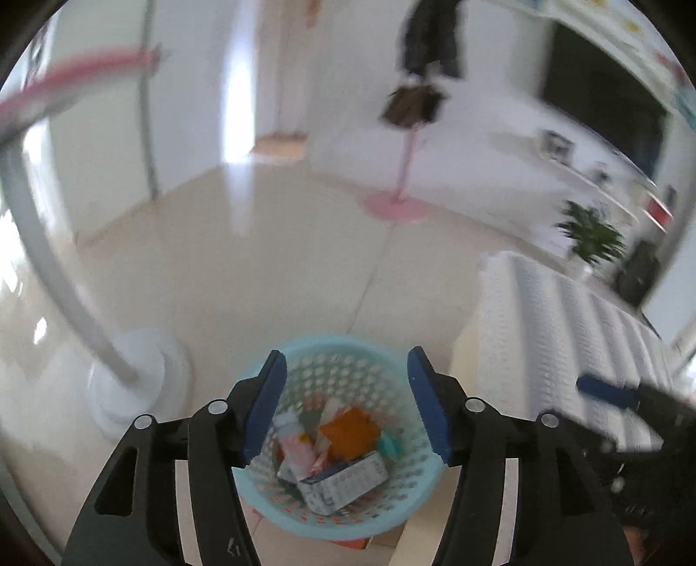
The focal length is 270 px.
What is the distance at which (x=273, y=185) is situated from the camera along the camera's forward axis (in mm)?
1579

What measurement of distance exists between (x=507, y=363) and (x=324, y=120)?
5.654ft

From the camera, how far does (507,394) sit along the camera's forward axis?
265mm

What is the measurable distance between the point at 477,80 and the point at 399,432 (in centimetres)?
167.2

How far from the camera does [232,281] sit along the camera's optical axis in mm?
908

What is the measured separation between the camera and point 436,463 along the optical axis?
25.7cm

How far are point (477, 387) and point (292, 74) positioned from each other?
338.3cm

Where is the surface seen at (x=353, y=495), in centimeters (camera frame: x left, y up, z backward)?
(-0.9, -29.3, -29.5)

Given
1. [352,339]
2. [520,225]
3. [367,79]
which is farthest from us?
[520,225]

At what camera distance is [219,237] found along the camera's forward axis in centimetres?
110.4

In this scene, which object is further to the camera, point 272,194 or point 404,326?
point 272,194

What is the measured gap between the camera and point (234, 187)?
59.88 inches

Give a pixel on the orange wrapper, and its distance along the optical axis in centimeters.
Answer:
(348,433), 38.8 centimeters

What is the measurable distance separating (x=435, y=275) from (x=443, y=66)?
94.4 cm

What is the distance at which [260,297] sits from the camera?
0.87 meters

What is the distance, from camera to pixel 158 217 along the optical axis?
119.2 cm

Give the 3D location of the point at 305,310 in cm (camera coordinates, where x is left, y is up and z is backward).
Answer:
(13.6, -7.3, -85.3)

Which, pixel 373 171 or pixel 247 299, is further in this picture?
pixel 373 171
